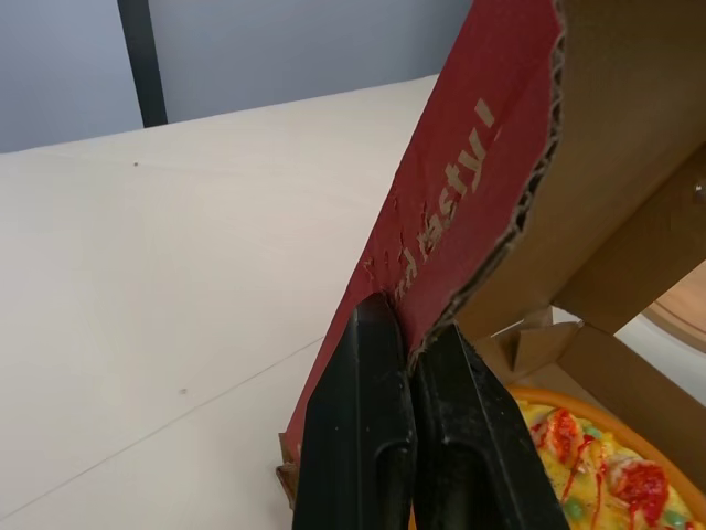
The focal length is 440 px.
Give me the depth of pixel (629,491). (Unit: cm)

22.8 cm, roughly.

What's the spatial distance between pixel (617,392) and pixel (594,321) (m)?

I'd say 0.055 m.

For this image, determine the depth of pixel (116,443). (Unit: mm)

Estimated at 243 mm.

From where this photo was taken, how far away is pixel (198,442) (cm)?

Depth: 24.7 cm.

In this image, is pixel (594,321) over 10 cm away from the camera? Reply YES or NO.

YES

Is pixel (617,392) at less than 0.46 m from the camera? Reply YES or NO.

YES

